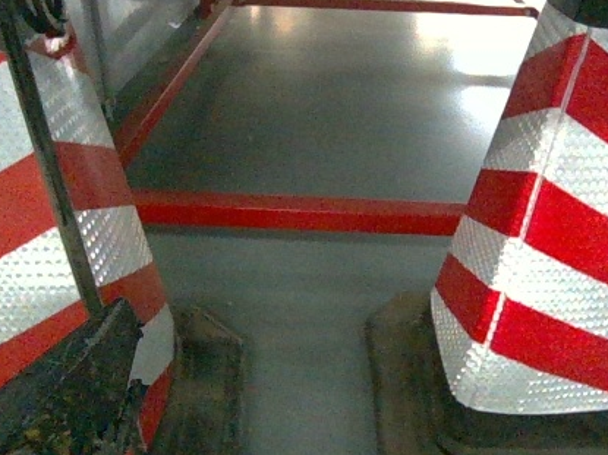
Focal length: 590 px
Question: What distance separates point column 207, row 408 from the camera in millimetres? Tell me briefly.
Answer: 692 millimetres or so.

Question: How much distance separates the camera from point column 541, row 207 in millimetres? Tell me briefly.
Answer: About 527 millimetres from the camera.

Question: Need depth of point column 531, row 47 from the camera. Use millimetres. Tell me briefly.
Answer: 539 millimetres.

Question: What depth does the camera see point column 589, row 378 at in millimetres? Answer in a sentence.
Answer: That's 612 millimetres.

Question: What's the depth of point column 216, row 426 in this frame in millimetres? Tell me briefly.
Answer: 675 millimetres from the camera.

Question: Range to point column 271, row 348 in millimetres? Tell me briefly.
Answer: Around 840 millimetres.

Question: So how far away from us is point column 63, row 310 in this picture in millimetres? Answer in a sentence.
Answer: It's about 487 millimetres away.

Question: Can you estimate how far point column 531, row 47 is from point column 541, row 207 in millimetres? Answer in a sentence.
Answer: The distance is about 153 millimetres.

